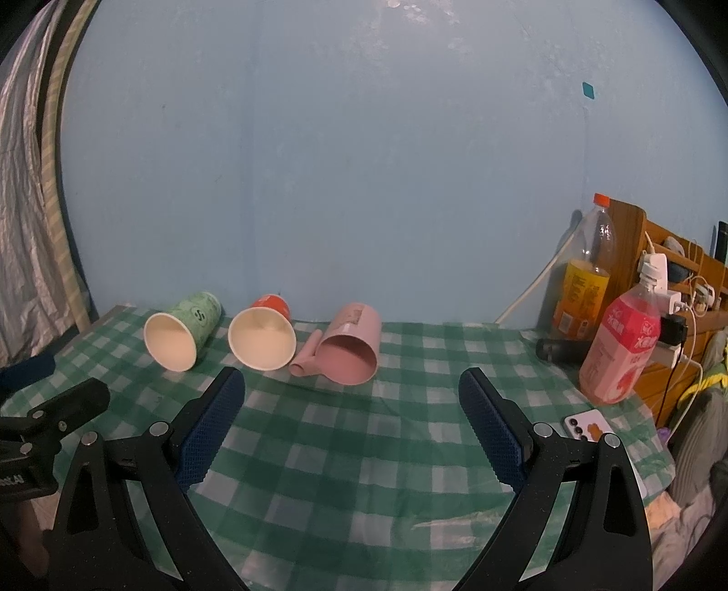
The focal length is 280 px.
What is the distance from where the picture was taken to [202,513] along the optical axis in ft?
0.52

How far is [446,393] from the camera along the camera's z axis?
1.043ft

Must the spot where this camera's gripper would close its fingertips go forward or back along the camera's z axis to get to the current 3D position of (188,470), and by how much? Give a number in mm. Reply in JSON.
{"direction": "back", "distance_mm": 71}

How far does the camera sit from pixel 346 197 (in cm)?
38.7

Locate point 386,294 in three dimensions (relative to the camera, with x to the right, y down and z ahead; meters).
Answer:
(0.053, -0.001, 0.447)

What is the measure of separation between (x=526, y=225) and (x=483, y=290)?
0.435ft

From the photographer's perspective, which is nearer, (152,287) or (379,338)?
(379,338)

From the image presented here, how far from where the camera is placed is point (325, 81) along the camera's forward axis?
0.31 meters

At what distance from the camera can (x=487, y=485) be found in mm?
195

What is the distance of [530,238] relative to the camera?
1.281ft

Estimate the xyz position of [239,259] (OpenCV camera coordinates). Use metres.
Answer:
(-0.187, -0.059, 0.432)

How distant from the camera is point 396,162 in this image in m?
0.36

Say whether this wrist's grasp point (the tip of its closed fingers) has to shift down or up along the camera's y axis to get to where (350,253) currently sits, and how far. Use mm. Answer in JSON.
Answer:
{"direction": "up", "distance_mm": 100}

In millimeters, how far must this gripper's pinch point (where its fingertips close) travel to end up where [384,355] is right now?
269

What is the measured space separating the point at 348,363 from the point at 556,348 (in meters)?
0.32

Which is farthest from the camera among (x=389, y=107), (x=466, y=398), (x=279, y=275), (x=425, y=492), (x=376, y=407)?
(x=279, y=275)

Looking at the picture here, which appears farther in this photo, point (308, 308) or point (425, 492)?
point (308, 308)

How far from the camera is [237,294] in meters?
0.46

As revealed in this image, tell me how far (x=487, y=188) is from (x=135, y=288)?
0.69 metres

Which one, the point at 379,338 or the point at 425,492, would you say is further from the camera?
the point at 379,338

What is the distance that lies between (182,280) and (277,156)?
28.4 centimetres

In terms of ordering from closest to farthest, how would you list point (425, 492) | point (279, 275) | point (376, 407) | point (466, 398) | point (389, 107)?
point (466, 398) → point (425, 492) → point (376, 407) → point (389, 107) → point (279, 275)

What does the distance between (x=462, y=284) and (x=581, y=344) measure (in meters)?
0.24

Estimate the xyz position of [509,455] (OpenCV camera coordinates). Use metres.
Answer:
(0.046, 0.047, 0.063)

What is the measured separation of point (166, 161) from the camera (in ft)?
1.19

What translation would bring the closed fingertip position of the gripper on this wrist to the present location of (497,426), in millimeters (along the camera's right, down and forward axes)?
(45, 5, -56)

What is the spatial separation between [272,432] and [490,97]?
20.67 inches
